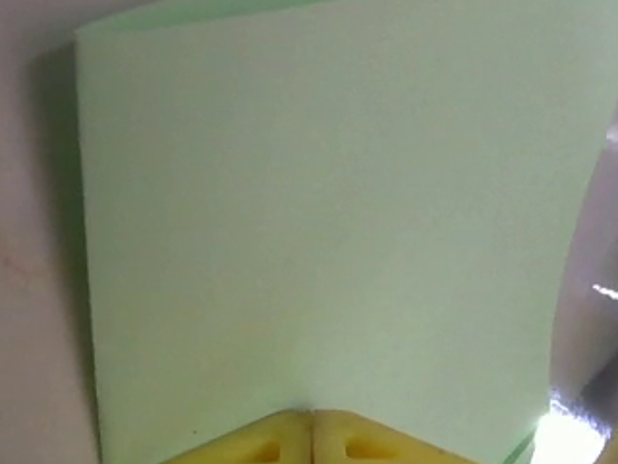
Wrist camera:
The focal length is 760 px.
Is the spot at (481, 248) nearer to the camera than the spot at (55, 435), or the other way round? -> the spot at (55, 435)
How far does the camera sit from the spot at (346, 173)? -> 85 mm
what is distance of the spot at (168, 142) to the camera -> 64 mm
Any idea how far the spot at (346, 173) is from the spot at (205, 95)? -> 24 mm
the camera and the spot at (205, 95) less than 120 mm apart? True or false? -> true
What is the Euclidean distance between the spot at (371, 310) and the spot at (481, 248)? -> 29 mm
